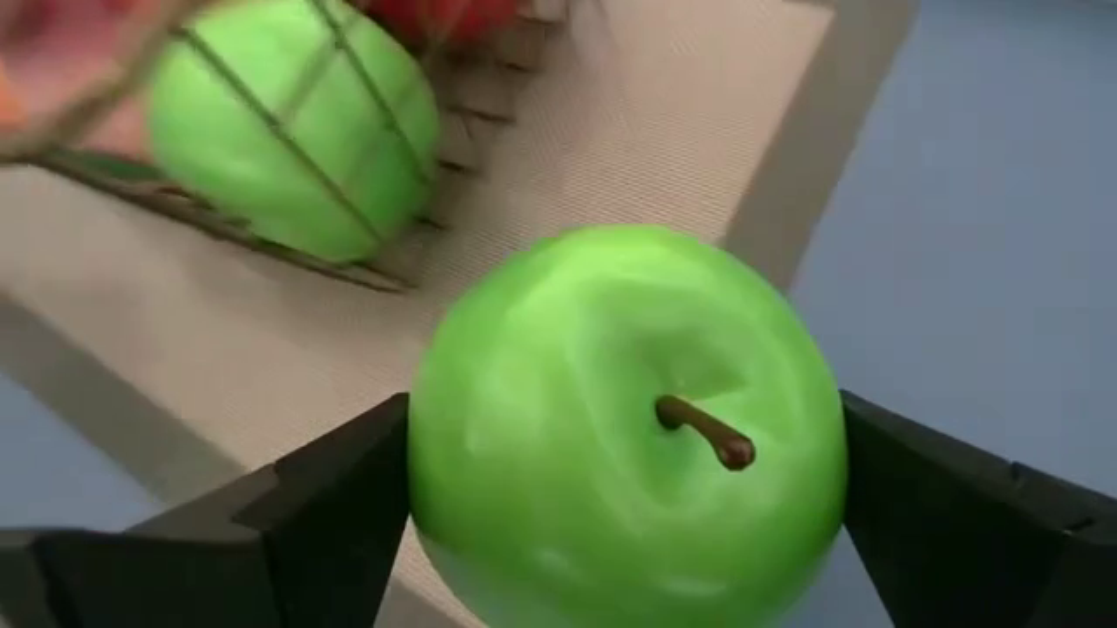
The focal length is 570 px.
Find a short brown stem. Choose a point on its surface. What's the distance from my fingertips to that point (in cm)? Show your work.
Where the fingertips would meet: pixel (615, 413), depth ~ 10.9 cm
Short brown stem: pixel (676, 416), depth ~ 7.7 cm
Ahead = object depth - fingertip depth = 7.7 - 10.9 = -3.2 cm
Right of the fingertips ~ 0.5 cm
Down from the fingertips ~ -0.5 cm
Straight-line distance = sqrt(ahead**2 + right**2 + down**2) = sqrt((-3.2)**2 + 0.5**2 + (-0.5)**2) = 3.3 cm
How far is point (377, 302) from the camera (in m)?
0.20
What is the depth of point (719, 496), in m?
0.08
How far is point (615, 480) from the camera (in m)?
0.07
